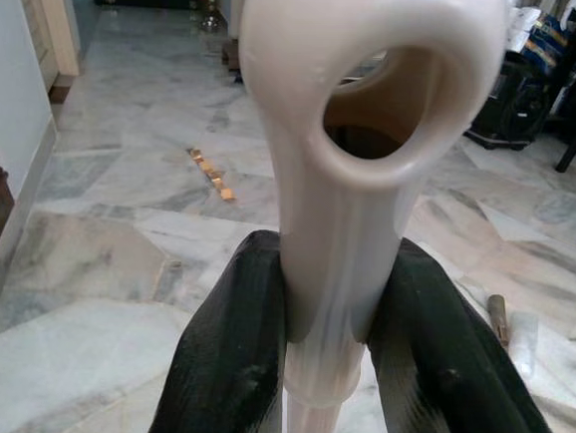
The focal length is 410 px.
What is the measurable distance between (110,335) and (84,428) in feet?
0.660

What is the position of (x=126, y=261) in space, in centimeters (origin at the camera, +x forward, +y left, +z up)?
(111.9, 44.3, -12.4)

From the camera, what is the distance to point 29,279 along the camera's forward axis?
3.386 ft

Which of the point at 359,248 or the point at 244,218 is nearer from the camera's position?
the point at 359,248

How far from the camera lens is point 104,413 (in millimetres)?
806

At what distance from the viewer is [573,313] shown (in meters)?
1.163

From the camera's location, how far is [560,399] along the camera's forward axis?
0.934 metres

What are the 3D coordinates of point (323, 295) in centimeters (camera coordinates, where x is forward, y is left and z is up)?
(7.2, -0.6, -1.4)

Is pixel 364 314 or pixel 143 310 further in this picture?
pixel 143 310

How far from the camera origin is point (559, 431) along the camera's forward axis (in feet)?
2.871

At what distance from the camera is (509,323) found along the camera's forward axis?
3.577 ft

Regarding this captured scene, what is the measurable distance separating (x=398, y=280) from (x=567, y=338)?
129.1 centimetres

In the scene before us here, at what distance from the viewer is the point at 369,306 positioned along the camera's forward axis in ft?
0.254

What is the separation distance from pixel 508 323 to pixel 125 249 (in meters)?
1.083

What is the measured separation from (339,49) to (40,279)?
46.04 inches

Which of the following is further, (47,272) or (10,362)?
(47,272)

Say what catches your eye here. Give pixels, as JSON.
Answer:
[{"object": "cream broom handle", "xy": [338, 191]}]

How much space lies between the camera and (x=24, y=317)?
94.5 centimetres
